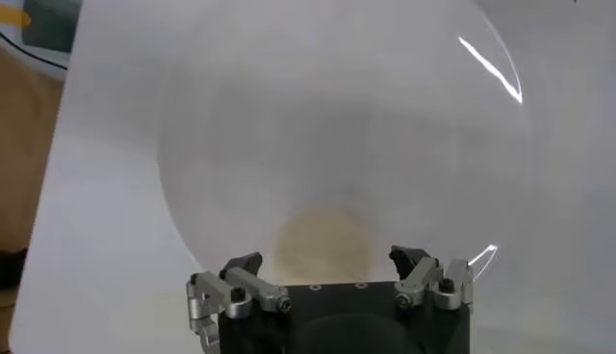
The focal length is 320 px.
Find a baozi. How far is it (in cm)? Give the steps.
Location: (322, 240)
Edges: (275, 247), (369, 243)
Size in the image = √((369 − 275)² + (247 − 243)²) = 94 px
Actual size ≈ 8.1 cm
Depth = focal length × actual size / size in the image = 320 × 8.1 / 94 = 27.6 cm
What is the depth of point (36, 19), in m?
0.72
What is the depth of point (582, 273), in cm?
29.9
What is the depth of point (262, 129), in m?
0.27
